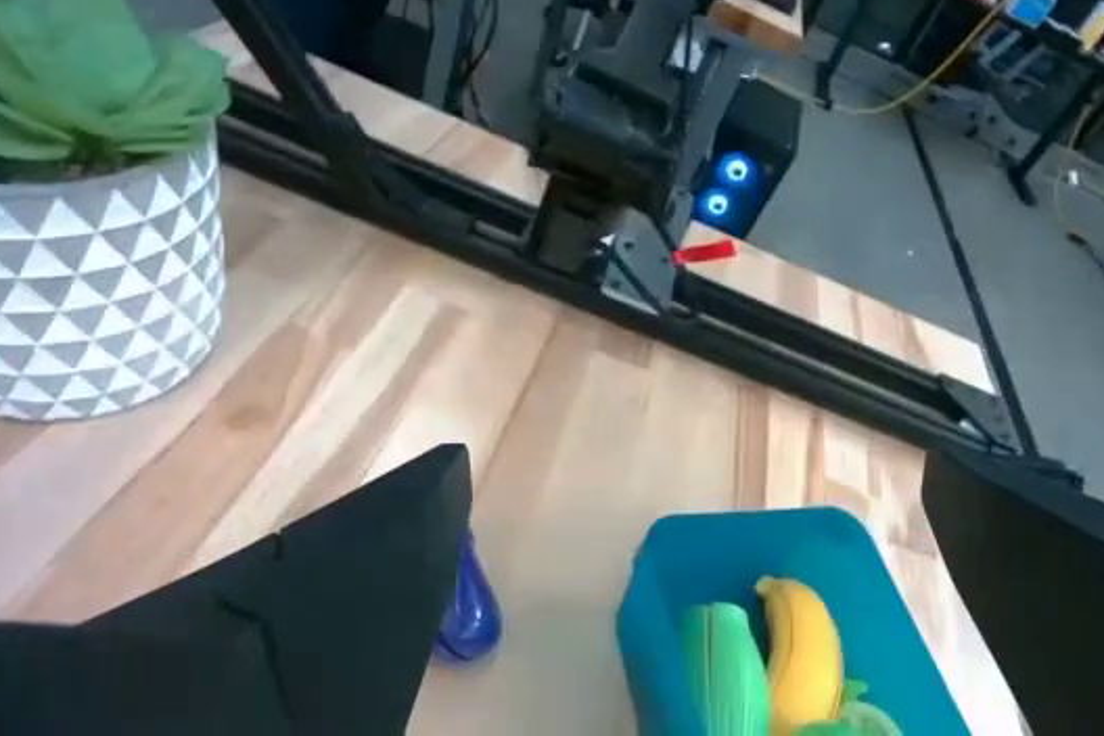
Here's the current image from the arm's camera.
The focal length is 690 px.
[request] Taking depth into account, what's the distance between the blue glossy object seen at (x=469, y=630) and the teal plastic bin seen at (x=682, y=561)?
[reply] approx. 107 mm
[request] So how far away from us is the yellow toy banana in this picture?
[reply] approx. 311 mm
